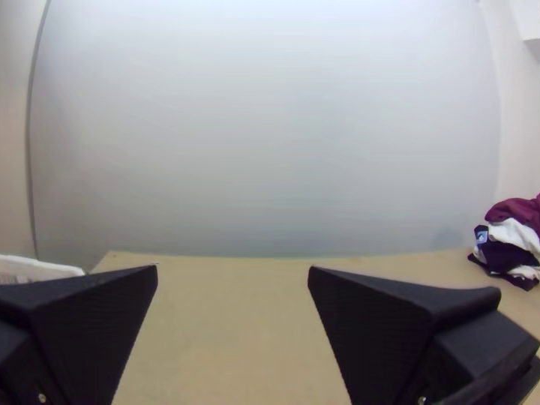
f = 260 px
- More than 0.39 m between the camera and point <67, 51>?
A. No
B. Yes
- B. Yes
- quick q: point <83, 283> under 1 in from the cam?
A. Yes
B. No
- B. No
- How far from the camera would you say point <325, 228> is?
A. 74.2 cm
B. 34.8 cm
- A. 74.2 cm
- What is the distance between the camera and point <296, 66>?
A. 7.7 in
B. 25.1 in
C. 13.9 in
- B. 25.1 in
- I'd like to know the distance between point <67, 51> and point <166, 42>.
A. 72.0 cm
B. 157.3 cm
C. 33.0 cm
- C. 33.0 cm
